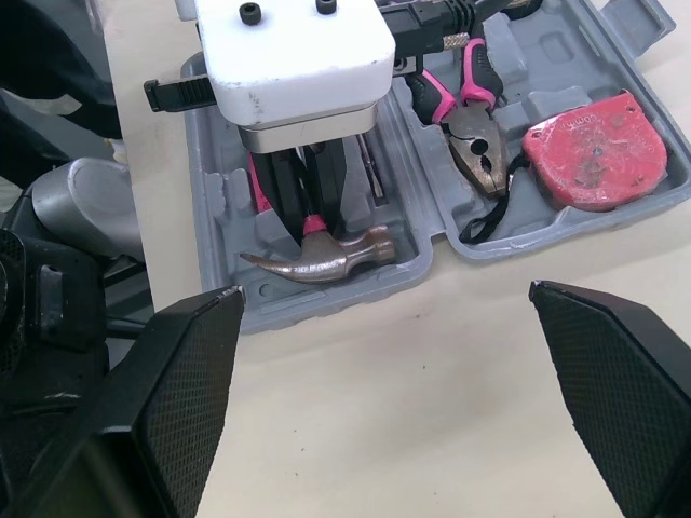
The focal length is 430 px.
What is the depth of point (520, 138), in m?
0.234
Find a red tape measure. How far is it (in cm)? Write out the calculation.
Position in the image: (594, 141)
Edges: (539, 179), (658, 133)
Apparent span = √((658 − 539)² + (179 − 133)²) = 128 px
Real span ≈ 6.0 cm
Distance = focal length × real span ÷ apparent span = 430 × 6.0 ÷ 128 = 20.2 cm
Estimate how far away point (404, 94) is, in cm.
24.5
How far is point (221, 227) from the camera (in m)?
0.244
